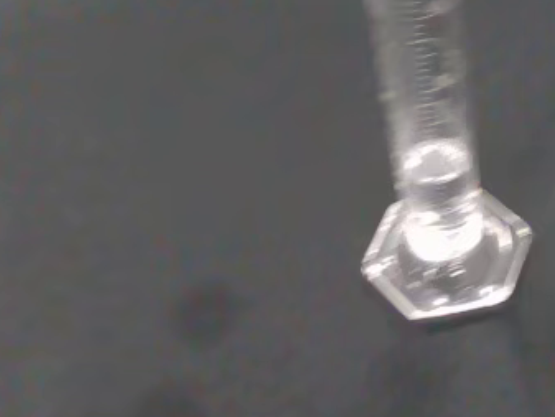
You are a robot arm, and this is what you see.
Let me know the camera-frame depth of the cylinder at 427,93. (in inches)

12.2 inches

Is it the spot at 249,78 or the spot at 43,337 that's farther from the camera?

the spot at 249,78

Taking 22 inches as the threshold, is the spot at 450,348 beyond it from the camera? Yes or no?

no

